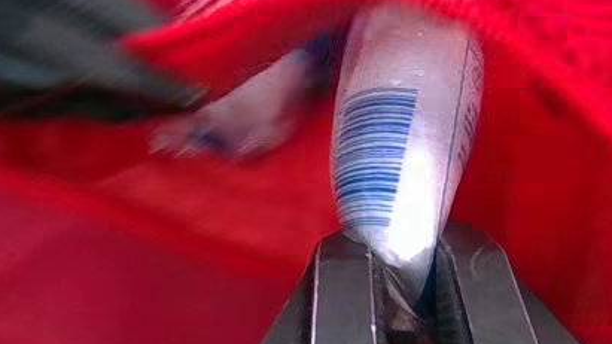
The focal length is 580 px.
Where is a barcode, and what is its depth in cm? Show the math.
Position in the image: (377, 116)
Edge pixels: (353, 227), (383, 89)
Apparent span = sqrt((383 - 353)^2 + (227 - 89)^2) = 141 px
Physical span: about 2.1 cm
Depth = focal length * physical span / apparent span = 580 * 2.1 / 141 = 8.6 cm
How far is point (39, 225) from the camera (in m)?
0.13
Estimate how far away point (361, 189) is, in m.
0.08
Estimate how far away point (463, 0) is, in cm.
8.7
